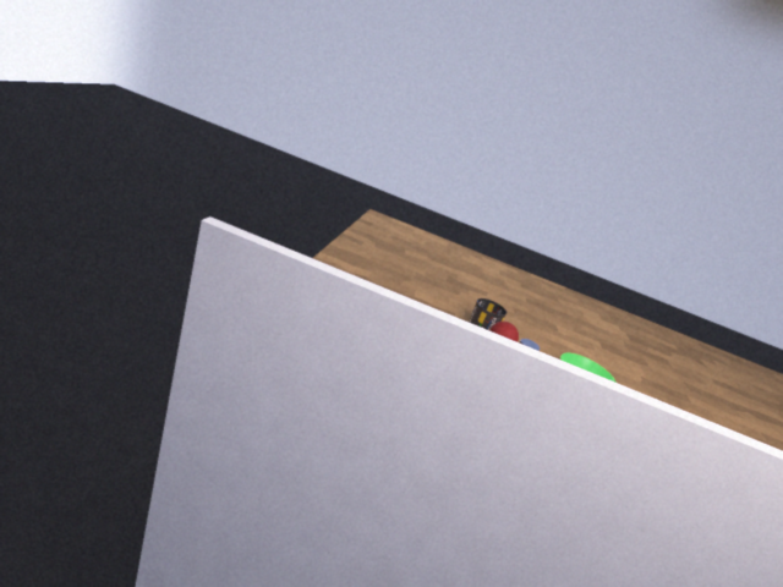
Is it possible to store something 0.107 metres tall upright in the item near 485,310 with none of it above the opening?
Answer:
No
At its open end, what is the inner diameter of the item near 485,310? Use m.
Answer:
0.073
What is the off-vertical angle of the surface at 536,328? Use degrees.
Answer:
90
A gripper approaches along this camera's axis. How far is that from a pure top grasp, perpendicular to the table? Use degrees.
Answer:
66
